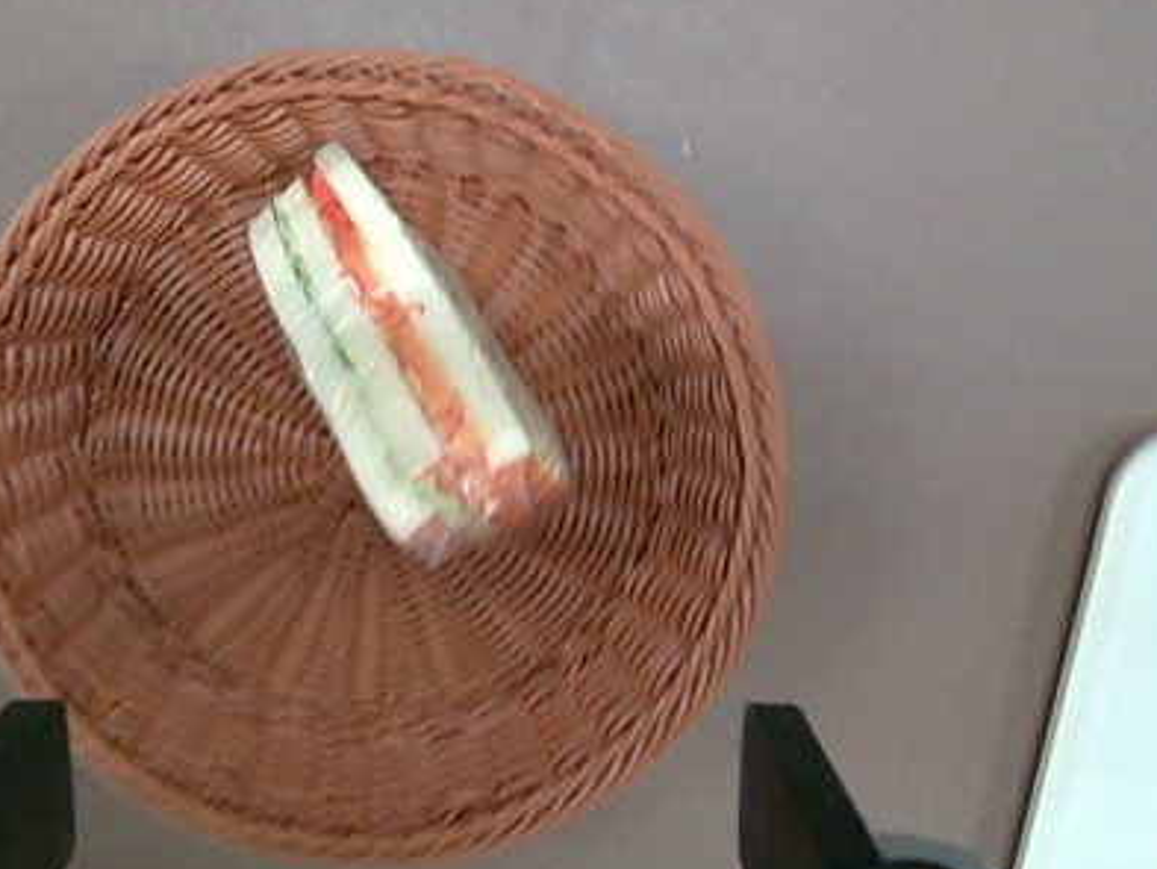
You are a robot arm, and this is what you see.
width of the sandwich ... 5 cm
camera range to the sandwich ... 33 cm
